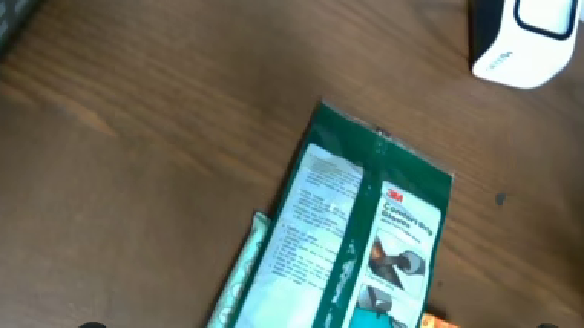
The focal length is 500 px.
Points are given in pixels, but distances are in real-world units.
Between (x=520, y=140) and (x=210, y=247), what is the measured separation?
335mm

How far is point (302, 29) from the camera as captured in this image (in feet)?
1.501

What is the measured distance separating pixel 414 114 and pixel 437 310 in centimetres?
18.1

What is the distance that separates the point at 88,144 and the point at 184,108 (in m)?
0.077

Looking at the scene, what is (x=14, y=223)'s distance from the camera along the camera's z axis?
34.0 cm

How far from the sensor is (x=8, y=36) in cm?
34.1

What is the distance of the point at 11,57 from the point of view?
37.0 centimetres

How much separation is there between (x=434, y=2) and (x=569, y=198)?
24.9 cm

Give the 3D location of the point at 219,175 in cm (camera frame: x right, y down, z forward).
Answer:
(-5.6, 0.9, 39.4)

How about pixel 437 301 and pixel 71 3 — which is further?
pixel 437 301

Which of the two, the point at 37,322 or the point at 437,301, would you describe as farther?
the point at 437,301

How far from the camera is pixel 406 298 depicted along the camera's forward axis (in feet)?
1.227

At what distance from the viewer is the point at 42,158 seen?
1.171 ft

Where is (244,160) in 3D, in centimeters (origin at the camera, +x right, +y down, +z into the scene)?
(-3.8, -0.3, 40.4)

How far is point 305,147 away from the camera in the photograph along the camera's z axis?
40.9 centimetres

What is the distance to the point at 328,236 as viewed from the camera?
0.374 meters

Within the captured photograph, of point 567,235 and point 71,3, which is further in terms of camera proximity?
point 567,235

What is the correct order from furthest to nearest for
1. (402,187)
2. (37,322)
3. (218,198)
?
(402,187)
(218,198)
(37,322)

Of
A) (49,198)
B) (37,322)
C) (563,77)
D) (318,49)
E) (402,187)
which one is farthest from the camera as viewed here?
(563,77)

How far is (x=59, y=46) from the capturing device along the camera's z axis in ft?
1.258

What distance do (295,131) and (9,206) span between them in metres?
0.218

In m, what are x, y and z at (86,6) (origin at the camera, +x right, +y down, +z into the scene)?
(-0.160, -0.123, 0.399)
